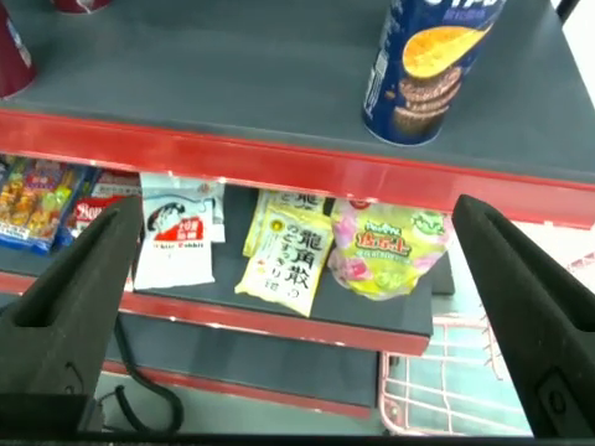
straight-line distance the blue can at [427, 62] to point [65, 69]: 313 millimeters
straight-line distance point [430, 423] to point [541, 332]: 1066 millimeters
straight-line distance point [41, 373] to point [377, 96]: 289 millimeters
